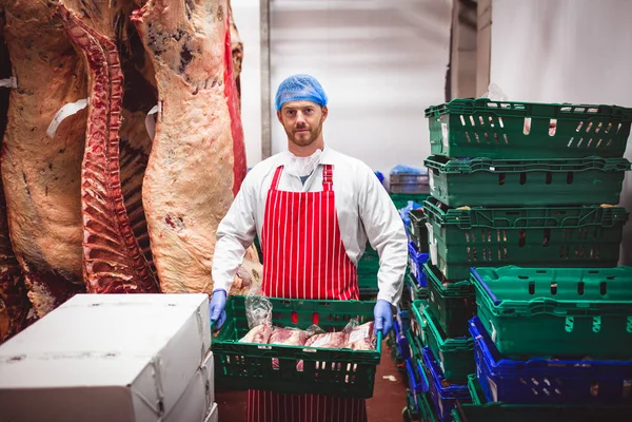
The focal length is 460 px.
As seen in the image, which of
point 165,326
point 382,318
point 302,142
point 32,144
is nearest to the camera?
point 165,326

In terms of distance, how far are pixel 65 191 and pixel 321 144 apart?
167cm

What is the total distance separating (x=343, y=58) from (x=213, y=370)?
5.78m

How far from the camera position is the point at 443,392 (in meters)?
2.29

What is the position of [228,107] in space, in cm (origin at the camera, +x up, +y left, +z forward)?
(63, 53, 276)

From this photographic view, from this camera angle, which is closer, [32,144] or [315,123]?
[315,123]

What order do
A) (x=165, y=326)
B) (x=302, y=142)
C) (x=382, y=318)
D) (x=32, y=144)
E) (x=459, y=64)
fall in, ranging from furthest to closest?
1. (x=459, y=64)
2. (x=32, y=144)
3. (x=302, y=142)
4. (x=382, y=318)
5. (x=165, y=326)

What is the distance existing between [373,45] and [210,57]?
4469 mm

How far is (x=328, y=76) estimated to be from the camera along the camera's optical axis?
6.67 metres

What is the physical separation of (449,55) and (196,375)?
625 cm

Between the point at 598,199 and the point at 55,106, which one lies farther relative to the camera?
the point at 55,106

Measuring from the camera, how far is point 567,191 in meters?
2.21

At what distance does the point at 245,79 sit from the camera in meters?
6.72

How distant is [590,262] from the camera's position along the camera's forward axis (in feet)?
7.31

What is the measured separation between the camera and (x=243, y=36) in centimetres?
669

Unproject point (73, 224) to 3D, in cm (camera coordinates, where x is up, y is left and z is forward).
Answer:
(-8, 152, 286)

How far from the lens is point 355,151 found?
22.4ft

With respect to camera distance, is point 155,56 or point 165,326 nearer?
point 165,326

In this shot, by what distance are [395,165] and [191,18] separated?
4.65 meters

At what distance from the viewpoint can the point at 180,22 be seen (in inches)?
99.5

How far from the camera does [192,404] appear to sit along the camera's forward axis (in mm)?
1387

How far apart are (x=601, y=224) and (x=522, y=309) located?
88cm

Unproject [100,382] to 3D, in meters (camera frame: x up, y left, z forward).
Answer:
(-0.38, 0.48, 1.01)
